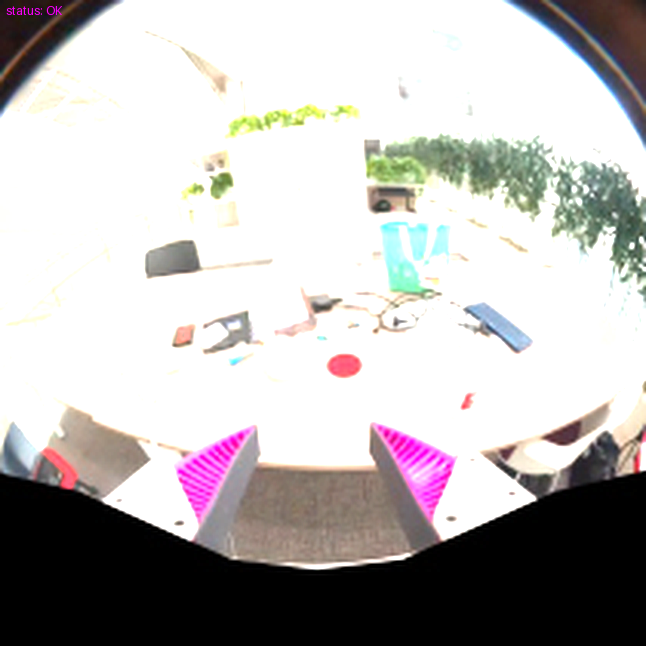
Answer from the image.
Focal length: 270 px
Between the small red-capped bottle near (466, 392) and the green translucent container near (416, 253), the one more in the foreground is the small red-capped bottle.
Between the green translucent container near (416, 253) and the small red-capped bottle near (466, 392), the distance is 56 cm.
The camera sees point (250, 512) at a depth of 112 cm.
